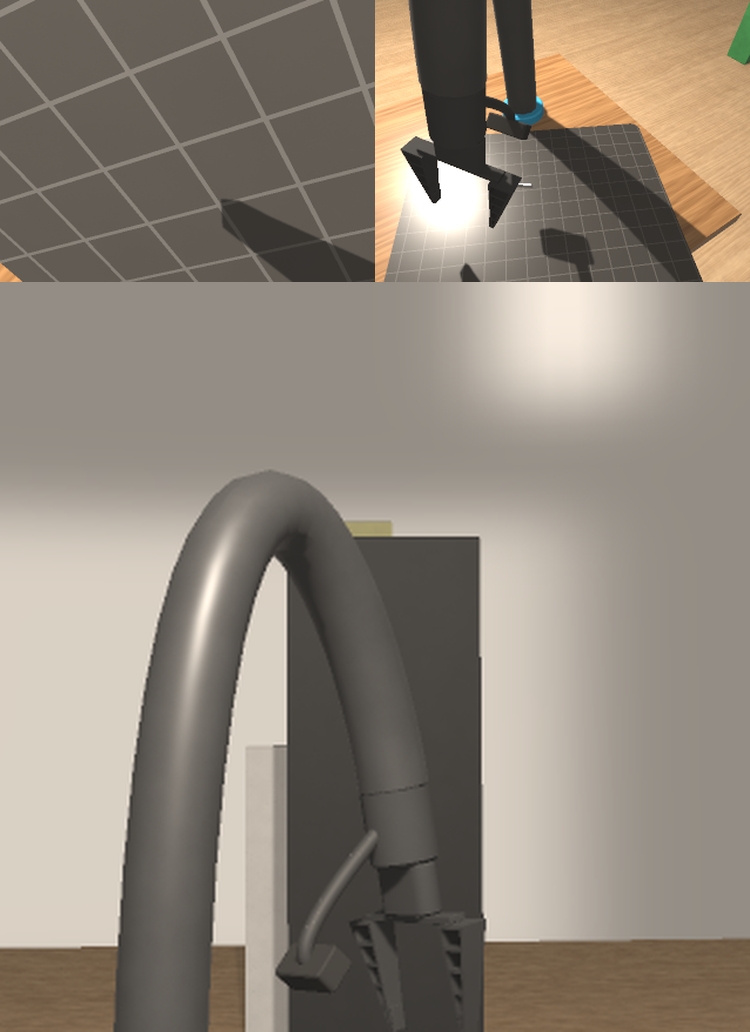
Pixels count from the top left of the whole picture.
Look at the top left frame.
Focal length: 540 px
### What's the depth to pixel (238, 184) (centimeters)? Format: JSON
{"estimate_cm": 19}

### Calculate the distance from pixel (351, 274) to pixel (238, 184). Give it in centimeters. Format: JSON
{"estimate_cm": 7}

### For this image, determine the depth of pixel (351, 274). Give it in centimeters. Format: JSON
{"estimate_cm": 21}

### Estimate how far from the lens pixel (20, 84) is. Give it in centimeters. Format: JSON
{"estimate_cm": 17}

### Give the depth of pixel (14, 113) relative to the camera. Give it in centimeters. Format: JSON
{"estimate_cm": 18}

